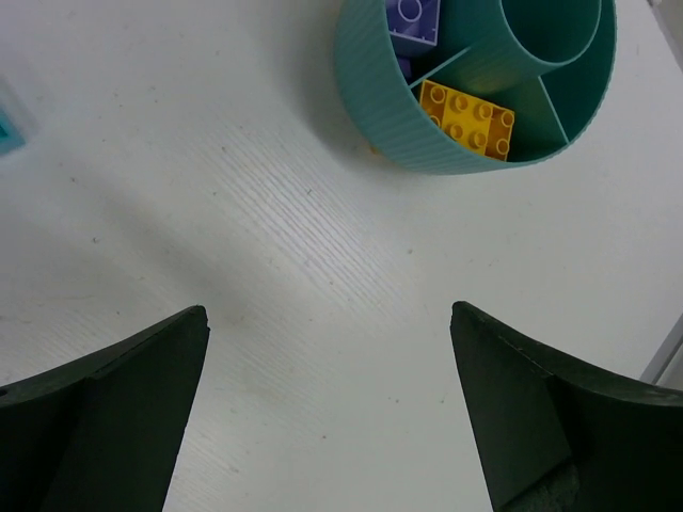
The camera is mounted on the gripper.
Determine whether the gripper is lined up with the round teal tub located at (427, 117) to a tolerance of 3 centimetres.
no
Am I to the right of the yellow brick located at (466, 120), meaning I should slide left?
no
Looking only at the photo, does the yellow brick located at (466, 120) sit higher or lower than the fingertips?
higher
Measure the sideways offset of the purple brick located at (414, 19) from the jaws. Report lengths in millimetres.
right: 41 millimetres
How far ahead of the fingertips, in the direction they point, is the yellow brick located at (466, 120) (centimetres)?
approx. 12.8 centimetres
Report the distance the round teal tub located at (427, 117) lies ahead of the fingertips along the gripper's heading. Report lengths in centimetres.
approx. 9.7 centimetres
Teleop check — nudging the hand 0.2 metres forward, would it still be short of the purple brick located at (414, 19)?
no
